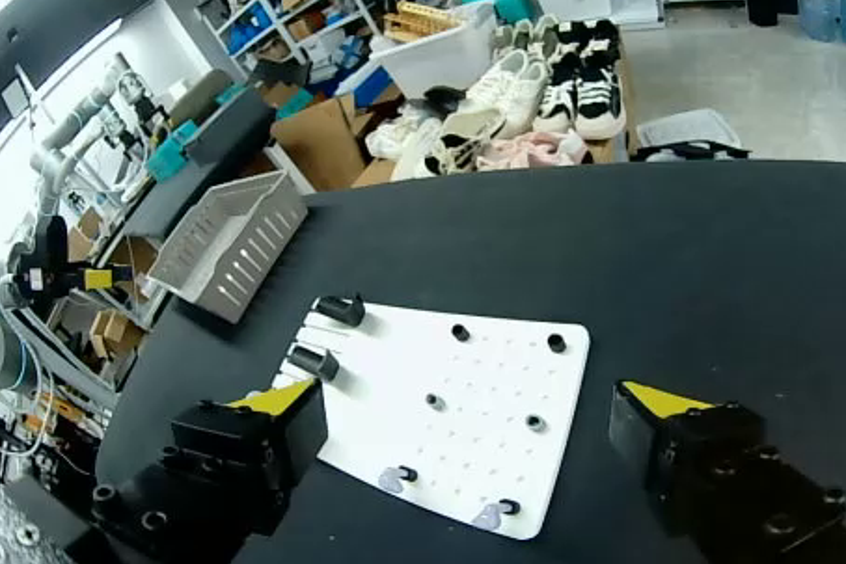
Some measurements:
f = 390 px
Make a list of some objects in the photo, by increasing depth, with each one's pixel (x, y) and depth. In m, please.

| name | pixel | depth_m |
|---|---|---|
| white pegboard | [464, 419] | 0.264 |
| gray plastic basket | [220, 252] | 0.448 |
| black sneaker | [600, 114] | 0.778 |
| white sneaker | [457, 147] | 0.842 |
| black sneaker | [558, 107] | 0.847 |
| white sneaker | [520, 101] | 0.920 |
| white sneaker | [491, 88] | 0.955 |
| cardboard box | [379, 172] | 1.091 |
| white plastic bin | [457, 56] | 1.138 |
| cardboard box | [319, 138] | 1.599 |
| cardboard box | [310, 23] | 3.304 |

